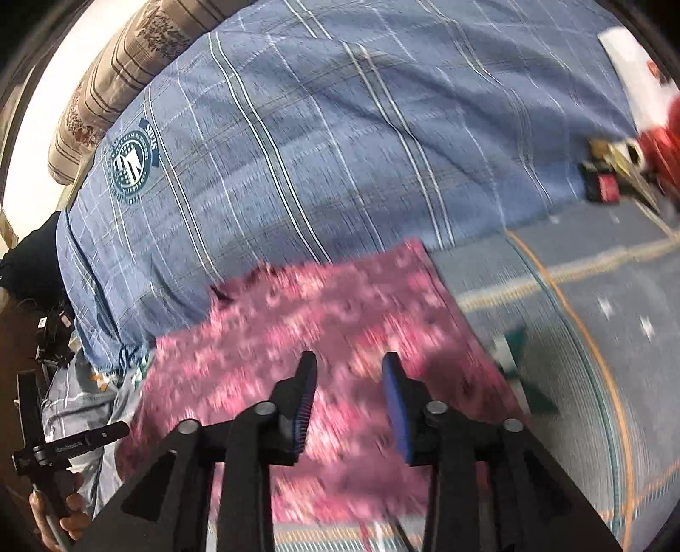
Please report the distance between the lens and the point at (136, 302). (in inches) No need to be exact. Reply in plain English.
Looks like 14 inches.
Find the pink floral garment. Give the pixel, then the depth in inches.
(324, 370), 8 inches
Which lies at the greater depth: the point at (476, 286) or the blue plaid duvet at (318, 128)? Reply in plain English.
The blue plaid duvet at (318, 128) is farther.
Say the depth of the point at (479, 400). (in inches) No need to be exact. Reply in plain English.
Depth: 5 inches.
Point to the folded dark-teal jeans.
I don't see the folded dark-teal jeans anywhere in the frame.
